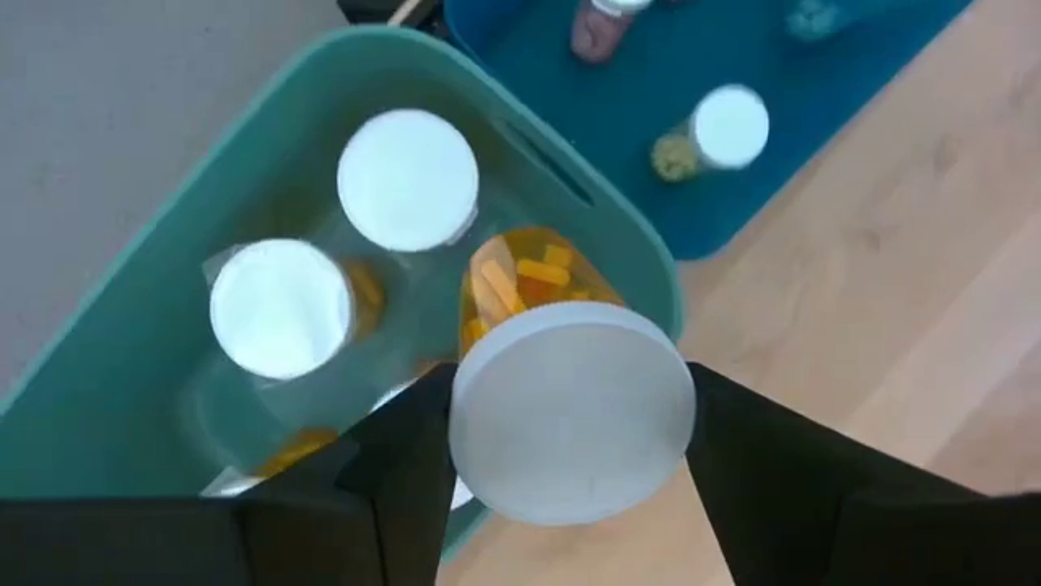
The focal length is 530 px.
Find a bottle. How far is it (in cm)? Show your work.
Pixel: (718, 140)
Endpoints: (689, 115), (738, 168)
Span in pixels = √((738 - 689)² + (168 - 115)²) = 72 px
True span ≈ 2.4 cm
Depth = focal length · true span / span in pixels = 530 · 2.4 / 72 = 17.7 cm
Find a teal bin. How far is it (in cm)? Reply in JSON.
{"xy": [135, 412], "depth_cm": 20.1}
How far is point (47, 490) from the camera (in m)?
0.168
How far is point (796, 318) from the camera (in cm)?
24.8
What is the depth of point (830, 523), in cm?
6.1
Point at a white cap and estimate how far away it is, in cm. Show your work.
Pixel: (573, 389)
Endpoints: (451, 413), (693, 413)
Span in pixels = 693 - 451 = 242 px
True span ≈ 4.3 cm
Depth = focal length · true span / span in pixels = 530 · 4.3 / 242 = 9.4 cm
